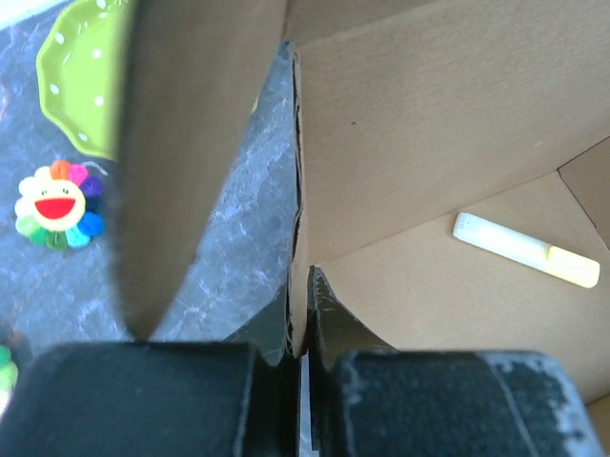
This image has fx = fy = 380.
How far does the spot at pixel (491, 118) lie from the point of view of this shot? No need to be exact.
Roughly 186mm
The spot at pixel (494, 313) or the spot at pixel (265, 339), farther from camera?
The spot at pixel (494, 313)
Could you work out the distance between the spot at pixel (265, 339) and the spot at pixel (491, 118)? No need to be exact.
Roughly 166mm
